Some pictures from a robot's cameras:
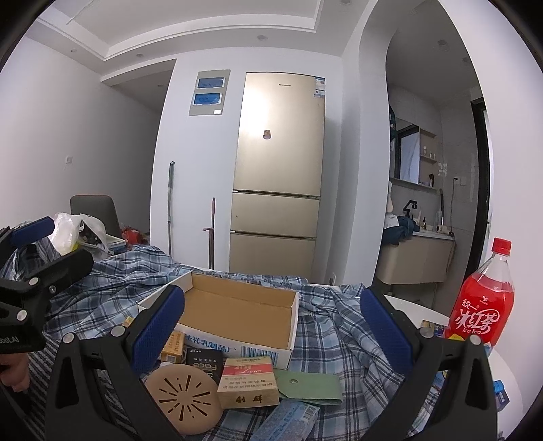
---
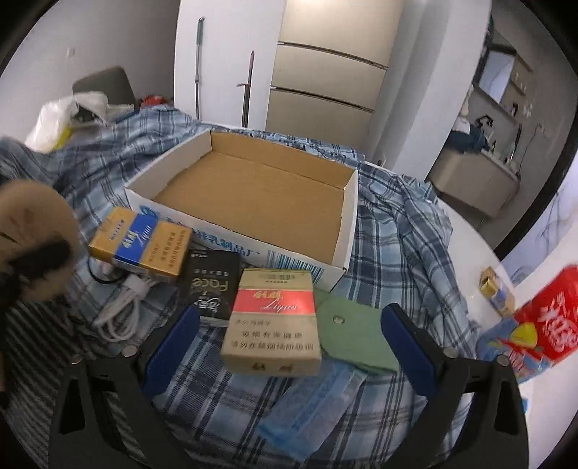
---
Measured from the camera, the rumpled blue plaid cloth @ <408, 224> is 0.26 m away.
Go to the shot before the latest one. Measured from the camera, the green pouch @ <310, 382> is 0.20 m away.
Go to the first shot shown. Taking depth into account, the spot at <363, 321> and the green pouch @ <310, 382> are 0.14 m apart.
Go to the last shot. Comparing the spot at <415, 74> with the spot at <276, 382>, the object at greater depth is the spot at <415, 74>.
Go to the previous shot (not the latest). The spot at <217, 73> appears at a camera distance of 1.54 m.
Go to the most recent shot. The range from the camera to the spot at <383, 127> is 1.38 m.
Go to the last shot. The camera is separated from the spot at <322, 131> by 1.03 m.
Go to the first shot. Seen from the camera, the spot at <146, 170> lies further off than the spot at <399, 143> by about 1.39 m.
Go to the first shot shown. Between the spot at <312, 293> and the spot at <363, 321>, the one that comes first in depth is the spot at <363, 321>.
